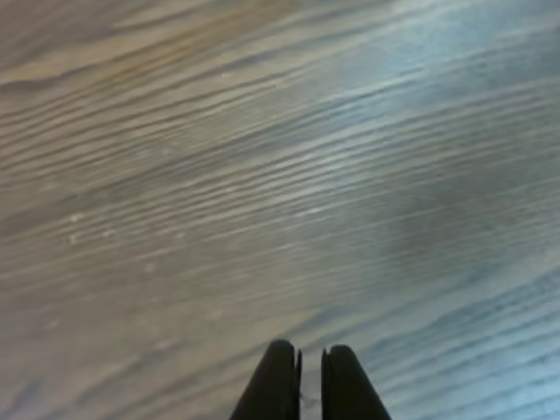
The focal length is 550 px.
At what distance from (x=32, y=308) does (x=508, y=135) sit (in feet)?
0.874

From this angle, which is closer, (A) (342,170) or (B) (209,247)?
(A) (342,170)

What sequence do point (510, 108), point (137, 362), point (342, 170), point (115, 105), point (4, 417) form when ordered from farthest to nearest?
point (4, 417) → point (137, 362) → point (115, 105) → point (342, 170) → point (510, 108)

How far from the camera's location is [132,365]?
12.05 inches

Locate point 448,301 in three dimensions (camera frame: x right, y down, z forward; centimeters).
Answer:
(7.8, 4.2, 25.0)

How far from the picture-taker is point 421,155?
9.45 inches

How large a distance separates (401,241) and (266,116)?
8.6 cm

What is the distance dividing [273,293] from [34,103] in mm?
160

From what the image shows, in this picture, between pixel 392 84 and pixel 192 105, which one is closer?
pixel 392 84

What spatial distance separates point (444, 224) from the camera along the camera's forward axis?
243 mm

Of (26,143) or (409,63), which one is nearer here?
(409,63)

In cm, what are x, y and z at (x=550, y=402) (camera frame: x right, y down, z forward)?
(12.4, 8.8, 24.5)

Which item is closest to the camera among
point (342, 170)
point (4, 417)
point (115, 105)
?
point (342, 170)

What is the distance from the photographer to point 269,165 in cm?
26.2

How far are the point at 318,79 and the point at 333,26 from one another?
0.025m

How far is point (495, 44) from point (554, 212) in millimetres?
77

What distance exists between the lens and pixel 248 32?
0.827 feet

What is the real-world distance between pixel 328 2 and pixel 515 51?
0.277ft

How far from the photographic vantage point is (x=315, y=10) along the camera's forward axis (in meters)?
0.241

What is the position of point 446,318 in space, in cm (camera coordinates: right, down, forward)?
(7.8, 5.0, 25.1)

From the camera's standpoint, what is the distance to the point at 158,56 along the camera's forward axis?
0.267 meters

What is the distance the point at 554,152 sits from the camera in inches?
8.79

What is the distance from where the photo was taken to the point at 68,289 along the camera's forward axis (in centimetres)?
30.9
